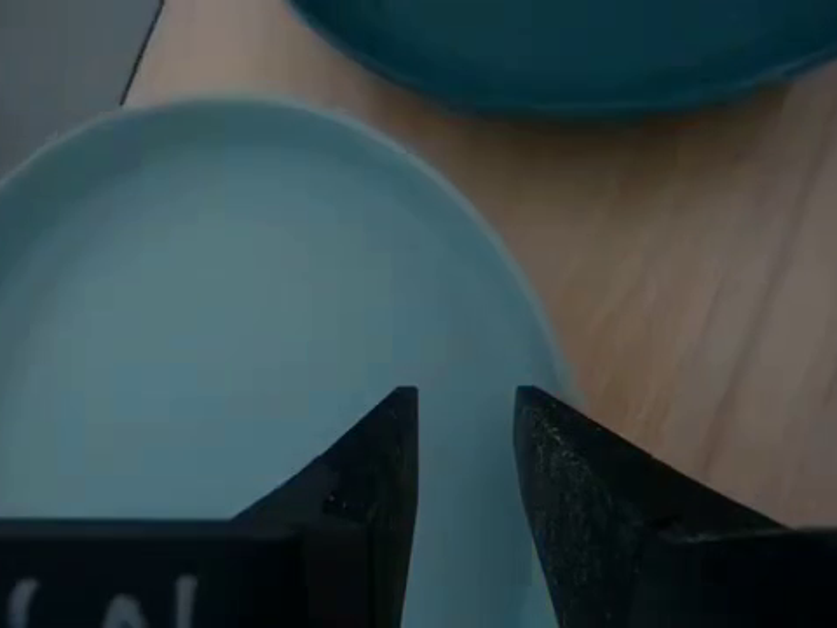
Q1. Is the light teal plate at 194,332 less than 1.7in from where the fingers end? Yes or no?
A1. no

